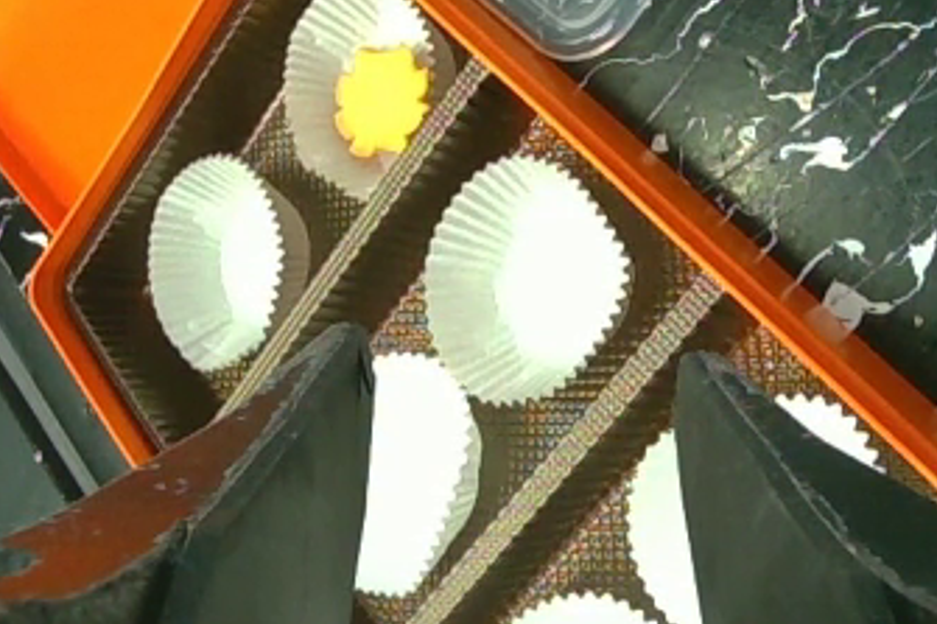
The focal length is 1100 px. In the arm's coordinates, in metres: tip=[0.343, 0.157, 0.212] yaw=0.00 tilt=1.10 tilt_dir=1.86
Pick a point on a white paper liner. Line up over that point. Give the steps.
White paper liner: pixel (527, 272)
Going straight down, the gripper lands at: (852, 383)
Gap right in the picture ~ -0.092 m
Gap up in the picture ~ 0.035 m
Picture right, in the arm's axes = (cos(yaw), sin(yaw)) = (cos(0.00), sin(0.00)) = (1.000, 0.000)
Picture up, in the arm's axes = (-sin(yaw), cos(yaw)) = (0.000, 1.000)
Move = gap right * picture right + gap up * picture up = -0.092 * (1.000, 0.000) + 0.035 * (0.000, 1.000) = (-0.092, 0.035) m
Goal = tip + move = (0.343, 0.157) + (-0.092, 0.035) = (0.251, 0.192) m
Distance to move = sqrt((-0.092)**2 + 0.035**2) = 0.098 m
Already lined up (within 0.02 m)? 0.098 >= 0.02, so no
